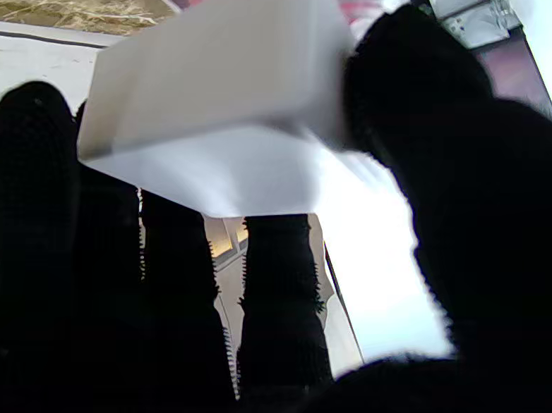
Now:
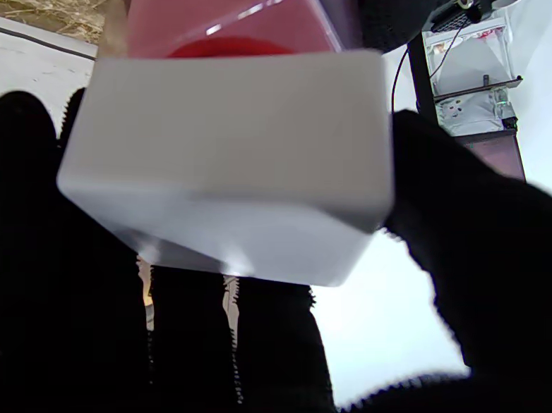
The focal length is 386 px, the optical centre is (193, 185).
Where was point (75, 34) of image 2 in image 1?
[72, 25]
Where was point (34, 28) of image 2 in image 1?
[32, 26]
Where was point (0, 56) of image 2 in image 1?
[8, 59]
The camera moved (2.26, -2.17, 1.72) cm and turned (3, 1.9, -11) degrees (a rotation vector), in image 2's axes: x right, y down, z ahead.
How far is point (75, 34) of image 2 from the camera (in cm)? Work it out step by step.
Same point in image 1: (72, 25)
Lens distortion: small
Corrected for the turn = (72, 25) rotated by (-3, -1.9, 11) degrees = (91, 26)
Disparity in x = 91 - 75 = 16 px
Pixels from centre = 91 - 193 = -102 px
Depth = (focal length × move right - pixels from centre × move ahead) / disparity = (386 × 2.26 - (-102) × 1.72) / 16 = (872.36 - (-175.44)) / 16 = 1047.8 / 16 = 65.5 cm
